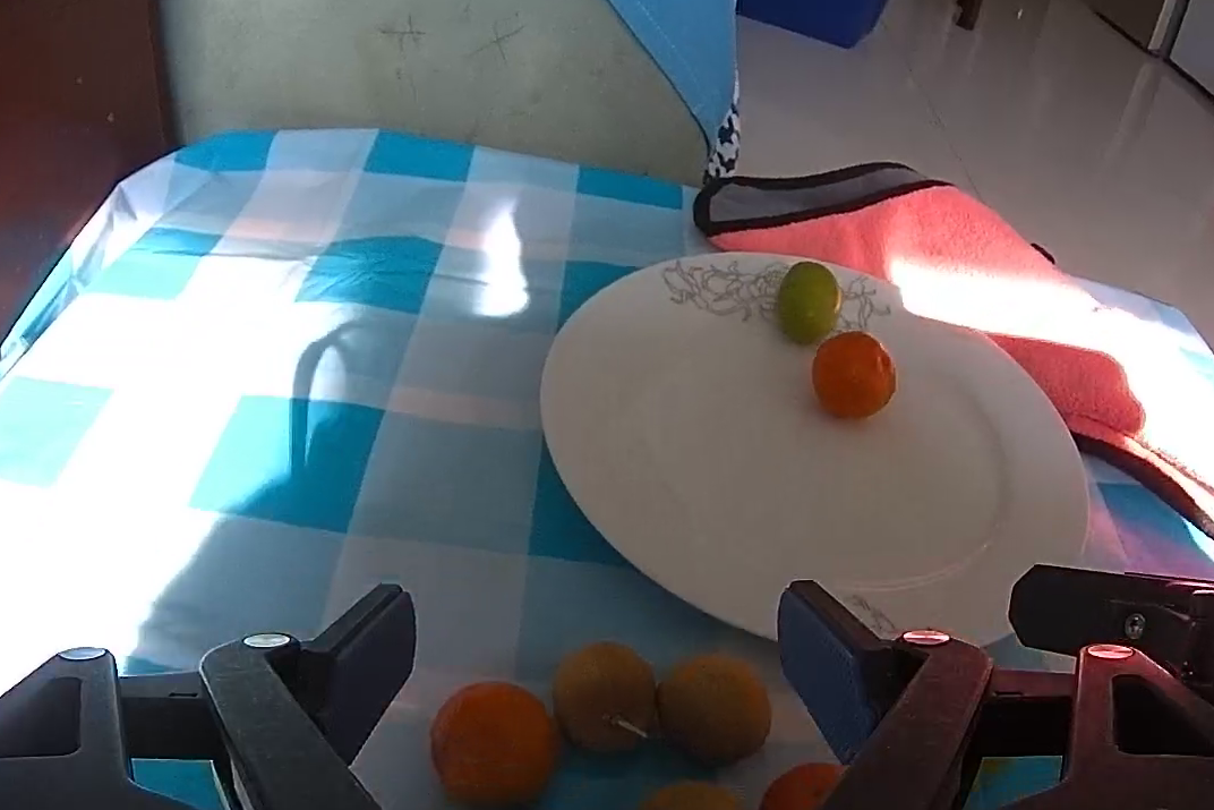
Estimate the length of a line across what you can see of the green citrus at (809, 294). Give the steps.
Actual size ≈ 3.5 cm
Edges: (800, 345), (816, 262)
Apparent size = √((816 − 800)² + (345 − 262)²) = 85 px
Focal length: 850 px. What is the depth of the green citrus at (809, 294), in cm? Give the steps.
Depth = focal length × actual size ÷ apparent size = 850 × 3.5 ÷ 85 = 35.0 cm
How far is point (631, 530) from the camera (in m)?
0.25
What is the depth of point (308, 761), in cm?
7.3
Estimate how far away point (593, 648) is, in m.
0.21
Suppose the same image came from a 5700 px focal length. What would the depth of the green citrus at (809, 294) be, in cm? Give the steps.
Depth = focal length × actual size ÷ apparent size = 5700 × 3.5 ÷ 85 = 234.7 cm
